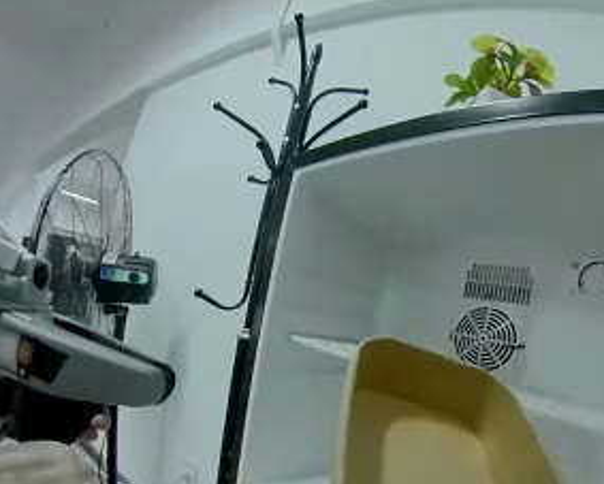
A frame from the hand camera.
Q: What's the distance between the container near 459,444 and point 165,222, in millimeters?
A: It comes to 1469 millimeters.
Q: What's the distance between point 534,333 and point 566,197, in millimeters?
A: It comes to 163 millimeters.
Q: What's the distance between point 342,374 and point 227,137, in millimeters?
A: It comes to 1144 millimeters.
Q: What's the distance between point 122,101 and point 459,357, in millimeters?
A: It comes to 2477 millimeters.
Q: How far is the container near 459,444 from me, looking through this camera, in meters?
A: Looks like 0.145 meters.
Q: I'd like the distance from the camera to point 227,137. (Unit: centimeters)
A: The camera is 133.1 centimeters from point 227,137.
